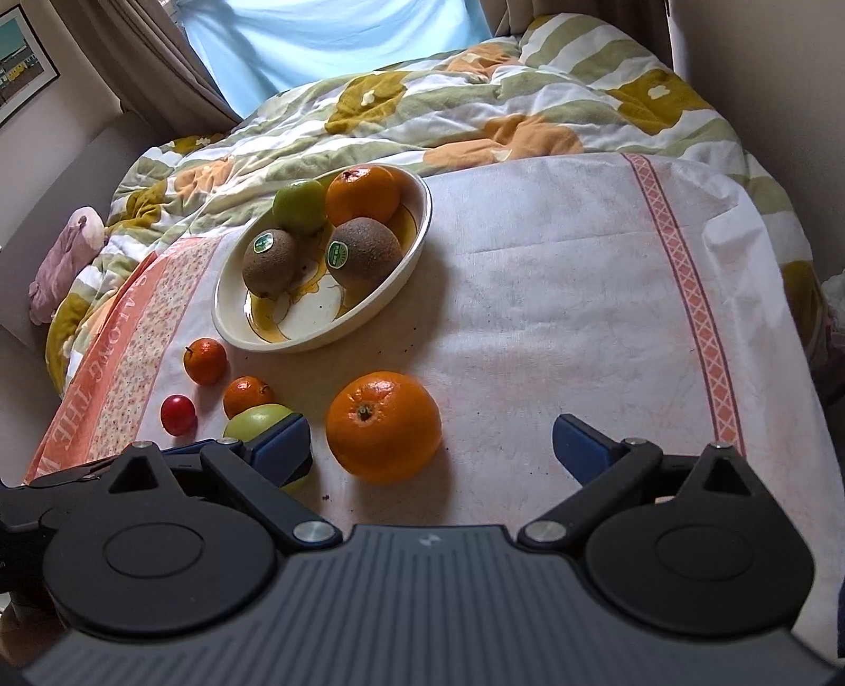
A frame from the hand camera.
Prompt: How much is the width of the large orange seen at (384, 425) (cm)? Reply in plain English.
Response: Best guess: 5.9 cm.

Prompt: The large orange seen at (384, 425) is how far from the camera (cm)? Reply in plain English.
Response: Roughly 17.9 cm from the viewpoint.

